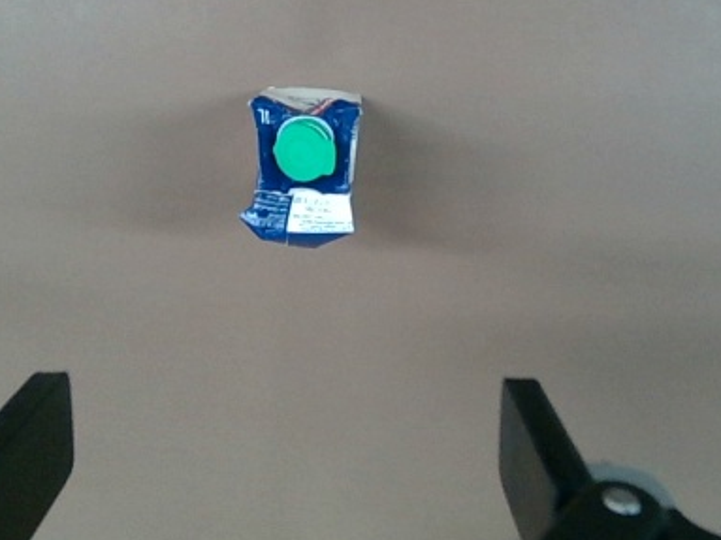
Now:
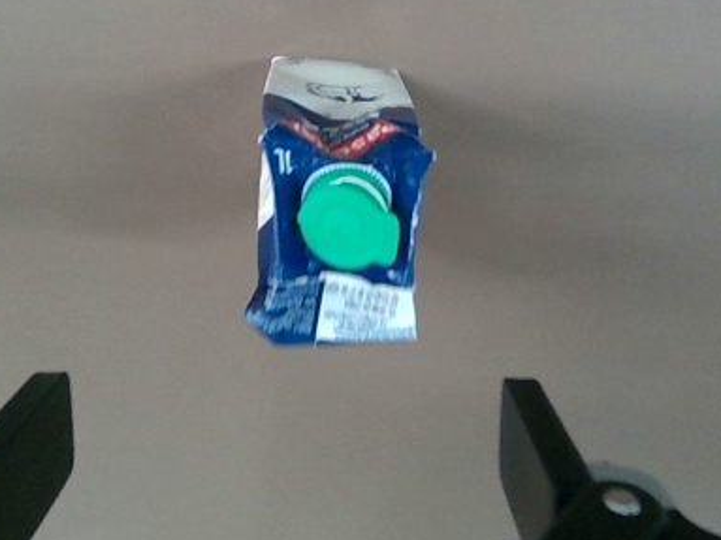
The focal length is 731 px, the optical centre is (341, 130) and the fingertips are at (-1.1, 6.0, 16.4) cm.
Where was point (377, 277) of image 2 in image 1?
[326, 190]
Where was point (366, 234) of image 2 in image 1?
[315, 155]
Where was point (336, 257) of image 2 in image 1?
[297, 174]
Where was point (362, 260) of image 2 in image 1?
[314, 174]
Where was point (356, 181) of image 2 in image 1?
[310, 124]
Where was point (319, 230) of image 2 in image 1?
[286, 155]
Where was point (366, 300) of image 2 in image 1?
[319, 205]
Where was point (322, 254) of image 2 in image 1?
[289, 172]
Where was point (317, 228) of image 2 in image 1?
[284, 154]
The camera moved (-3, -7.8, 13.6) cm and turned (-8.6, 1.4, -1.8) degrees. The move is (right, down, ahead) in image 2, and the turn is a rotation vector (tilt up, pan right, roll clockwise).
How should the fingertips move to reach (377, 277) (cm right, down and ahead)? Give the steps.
Match in image 1: (326, 190)
Lens distortion: small
Corrected for the turn = (326, 190) rotated by (8.6, -1.4, 1.8) degrees = (308, 79)
Disparity in y = 79 - 277 = -198 px
Pixels from centre = 79 - 130 = -51 px
Depth = (focal length * move down - pixels from centre * move ahead) / disparity = (731 * (-7.8) - (-51) * 13.6) / (-198) = (-5701.8 - (-693.6)) / (-198) = -5008.2 / (-198) = 25.3 cm
Right of the camera = (x - centre x) * depth / focal length = (377 - 341) * 25.3 / 731 = 1.2 cm
Down from the camera = (y - centre y) * depth / focal length = (277 - 130) * 25.3 / 731 = 5.1 cm
From the fingertips = (right, down, depth) - fingertips = (1.2, 5.1, 25.3) - (-1.1, 6.0, 16.4) = (2.3, -0.9, 8.9) cm
Is that point where the fingertips would close? no
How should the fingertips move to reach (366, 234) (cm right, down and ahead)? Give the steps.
Match in image 1: (315, 155)
Lens distortion: small
Corrected for the turn = (315, 155) rotated by (8.6, -1.4, 1.8) degrees = (298, 44)
Disparity in y = 44 - 234 = -190 px
Pixels from centre = 44 - 130 = -86 px
Depth = (focal length * move down - pixels from centre * move ahead) / disparity = (731 * (-7.8) - (-86) * 13.6) / (-190) = (-5701.8 - (-1169.6)) / (-190) = -4532.2 / (-190) = 23.9 cm
Right of the camera = (x - centre x) * depth / focal length = (366 - 341) * 23.9 / 731 = 0.8 cm
Down from the camera = (y - centre y) * depth / focal length = (234 - 130) * 23.9 / 731 = 3.4 cm
From the fingertips = (right, down, depth) - fingertips = (0.8, 3.4, 23.9) - (-1.1, 6.0, 16.4) = (1.9, -2.6, 7.5) cm
Is that point where the fingertips would close? no
